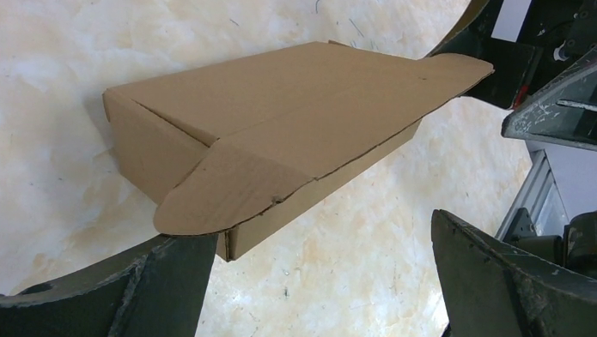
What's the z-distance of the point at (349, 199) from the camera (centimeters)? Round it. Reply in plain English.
The camera is separated from the point at (349, 199) by 33 cm.

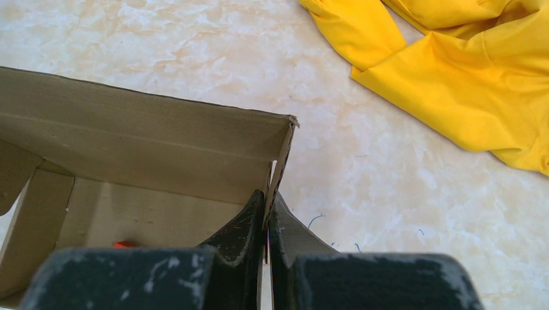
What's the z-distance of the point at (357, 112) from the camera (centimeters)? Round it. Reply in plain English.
The camera is separated from the point at (357, 112) by 31 cm.

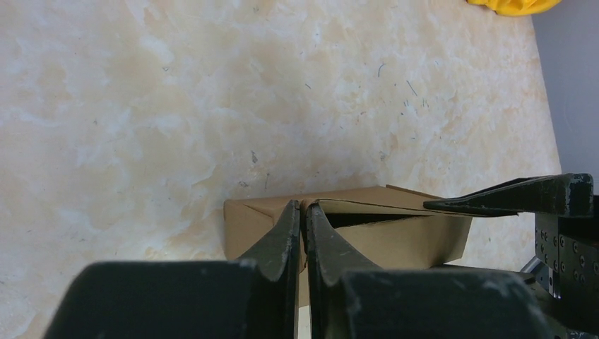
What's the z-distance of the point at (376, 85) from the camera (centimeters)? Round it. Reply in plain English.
The camera is separated from the point at (376, 85) by 35 cm.

